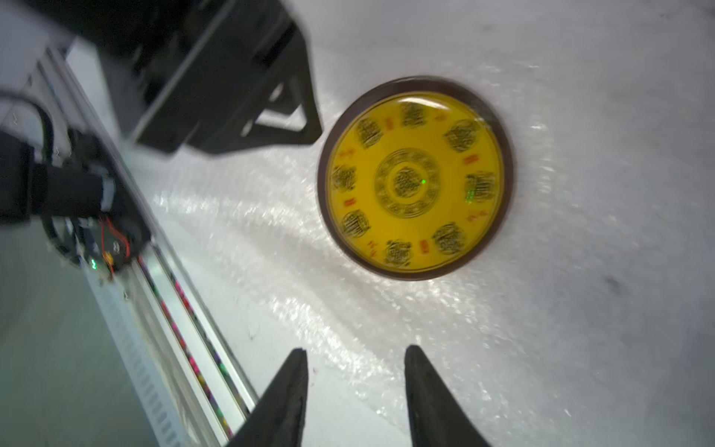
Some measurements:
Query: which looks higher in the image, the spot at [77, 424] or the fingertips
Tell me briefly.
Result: In the image, the fingertips appear higher than the spot at [77, 424].
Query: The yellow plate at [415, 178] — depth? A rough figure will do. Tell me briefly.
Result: I'd say 214 mm.
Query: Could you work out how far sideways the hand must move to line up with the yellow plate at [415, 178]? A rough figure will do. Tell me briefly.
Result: About 51 mm to the right.
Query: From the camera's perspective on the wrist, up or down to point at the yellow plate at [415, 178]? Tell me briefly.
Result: Head up to aim at the yellow plate at [415, 178].
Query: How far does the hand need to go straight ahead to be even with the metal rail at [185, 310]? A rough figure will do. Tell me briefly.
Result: About 154 mm, forward only.
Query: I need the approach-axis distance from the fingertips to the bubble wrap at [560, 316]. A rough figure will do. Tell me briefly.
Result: The bubble wrap at [560, 316] is 68 mm ahead.
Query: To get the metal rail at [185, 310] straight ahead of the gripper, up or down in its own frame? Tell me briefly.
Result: Move down.
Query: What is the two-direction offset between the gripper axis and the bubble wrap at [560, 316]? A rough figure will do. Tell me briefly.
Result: You'd move 144 mm to the right and 46 mm down.
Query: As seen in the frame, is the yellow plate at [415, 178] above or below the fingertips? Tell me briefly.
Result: The yellow plate at [415, 178] appears above the fingertips in the frame.
